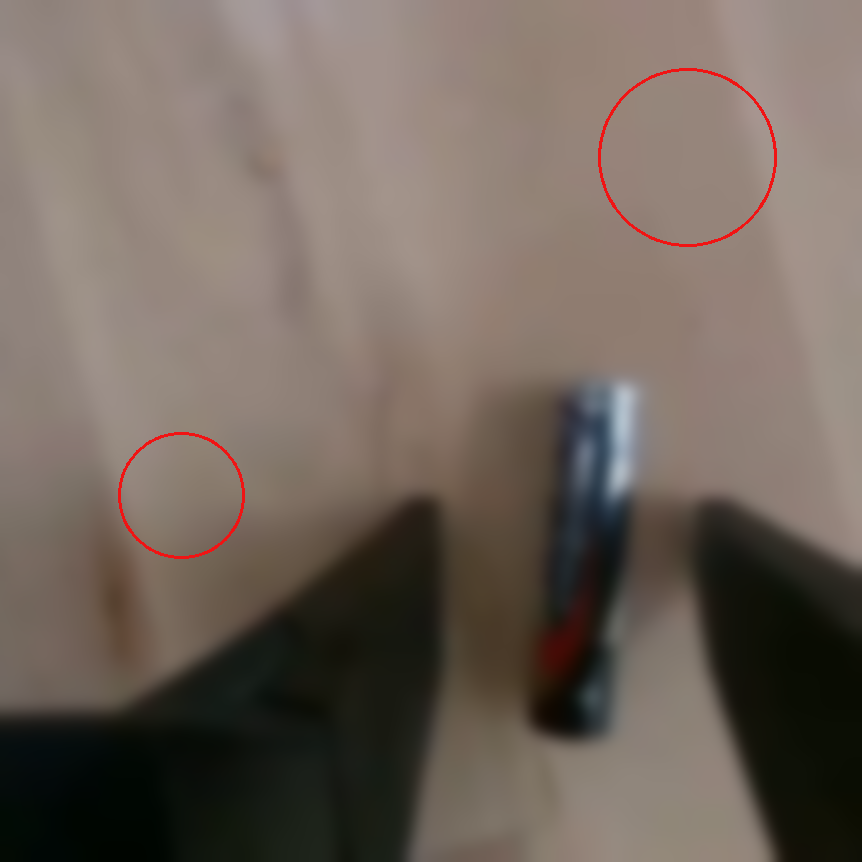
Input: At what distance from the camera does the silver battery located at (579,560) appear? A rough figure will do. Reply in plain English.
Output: About 9 cm.
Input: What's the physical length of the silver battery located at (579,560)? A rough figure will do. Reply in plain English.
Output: Maybe 4 cm.
